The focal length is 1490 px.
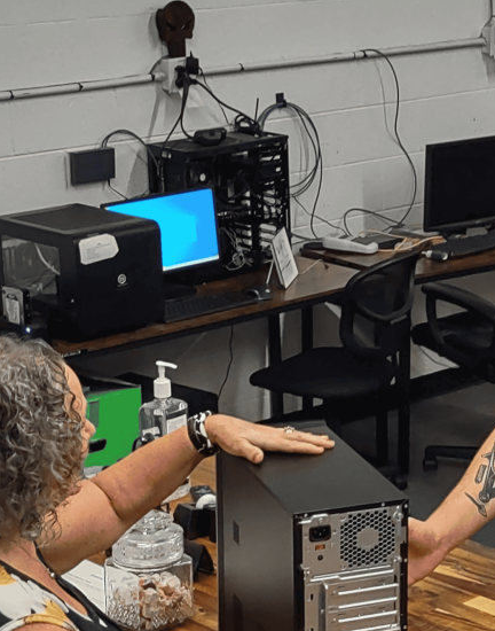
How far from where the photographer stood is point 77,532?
2.15 m

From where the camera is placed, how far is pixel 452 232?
6.21 metres

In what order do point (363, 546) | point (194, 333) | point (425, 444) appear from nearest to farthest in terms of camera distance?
point (363, 546) → point (194, 333) → point (425, 444)

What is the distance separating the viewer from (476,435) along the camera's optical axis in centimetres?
607

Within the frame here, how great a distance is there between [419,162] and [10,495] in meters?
4.97

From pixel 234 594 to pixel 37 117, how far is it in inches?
138

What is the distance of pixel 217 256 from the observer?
557 cm

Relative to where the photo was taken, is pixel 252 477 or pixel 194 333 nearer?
pixel 252 477

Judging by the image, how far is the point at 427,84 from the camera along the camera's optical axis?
6.44 m

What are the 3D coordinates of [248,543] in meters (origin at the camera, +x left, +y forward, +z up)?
(0.00, 2.04, -0.31)

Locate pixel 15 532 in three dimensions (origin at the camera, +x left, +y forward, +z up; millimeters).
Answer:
(271, 1746, -254)

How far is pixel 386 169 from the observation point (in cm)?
638

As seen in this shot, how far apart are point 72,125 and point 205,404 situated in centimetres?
115

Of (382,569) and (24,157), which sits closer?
(382,569)

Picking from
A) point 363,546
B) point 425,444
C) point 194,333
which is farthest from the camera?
point 425,444

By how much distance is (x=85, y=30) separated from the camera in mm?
5449

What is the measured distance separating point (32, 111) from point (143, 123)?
0.47 meters

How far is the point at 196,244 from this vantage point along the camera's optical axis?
217 inches

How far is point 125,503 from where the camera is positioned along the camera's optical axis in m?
2.22

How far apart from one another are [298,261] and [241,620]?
3.87 m

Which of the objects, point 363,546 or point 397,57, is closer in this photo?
point 363,546

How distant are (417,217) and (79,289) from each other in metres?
2.20

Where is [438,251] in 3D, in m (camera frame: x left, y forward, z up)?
(-0.75, 5.92, 0.25)
